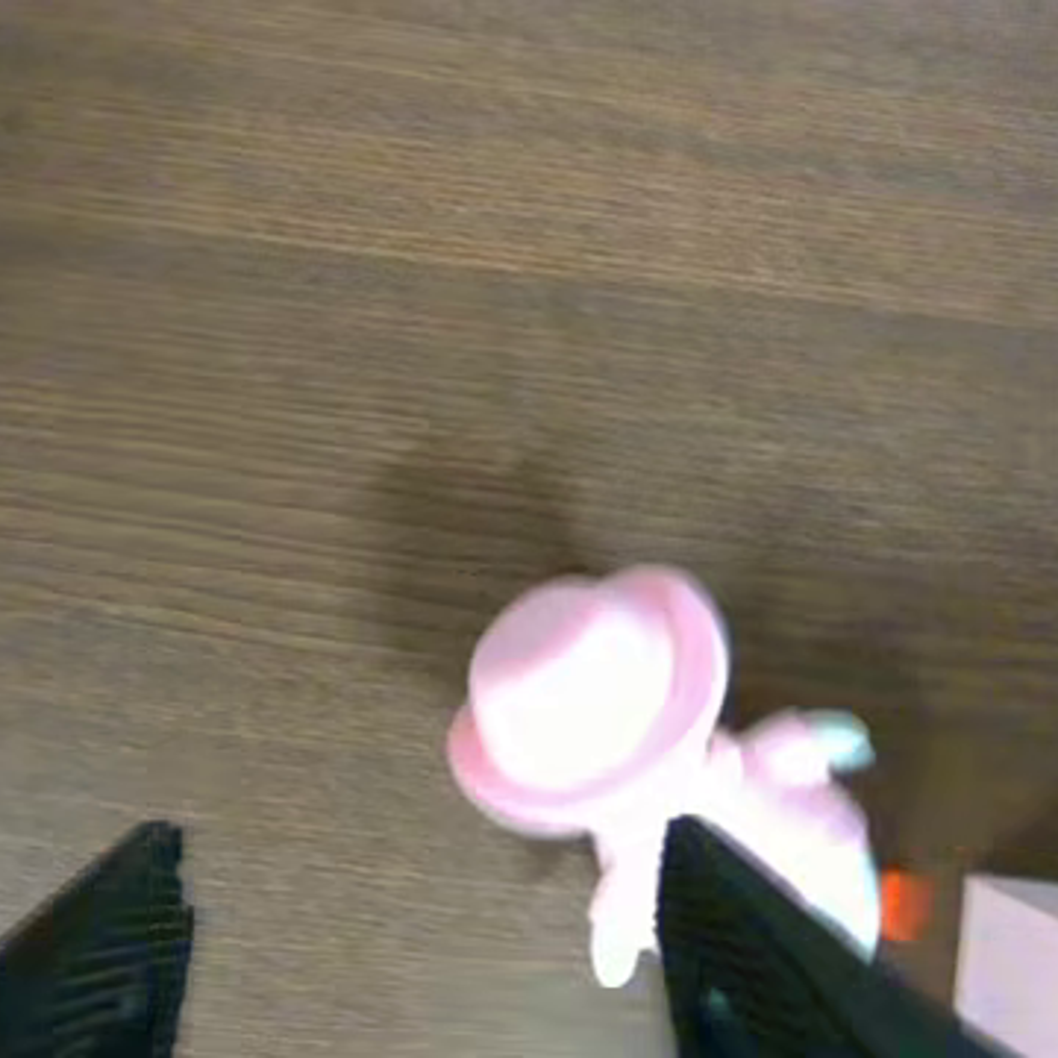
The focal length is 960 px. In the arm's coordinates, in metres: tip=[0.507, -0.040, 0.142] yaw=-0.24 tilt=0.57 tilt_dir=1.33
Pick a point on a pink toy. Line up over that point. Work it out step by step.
Pink toy: at (595, 753)
Where the gripper would land: (426, 731)
Error right in the picture ≈ 0.030 m
Error up in the picture ≈ 0.003 m
Picture right, in the arm's axes = (cos(yaw), sin(yaw)) = (cos(-0.24), sin(-0.24)) = (0.971, -0.238)
Picture up, in the arm's axes = (-sin(yaw), cos(yaw)) = (0.238, 0.971)
Move = error right · picture right + error up · picture up = 0.030 · (0.971, -0.238) + 0.003 · (0.238, 0.971) = (0.030, -0.004) m
Target = tip + move = (0.507, -0.040) + (0.030, -0.004) = (0.537, -0.044) m
Length of the move = √(0.030² + (-0.004)²) = 0.030 m
Lined up to begin with (within 0.02 m)? 0.030 ≥ 0.02, so no
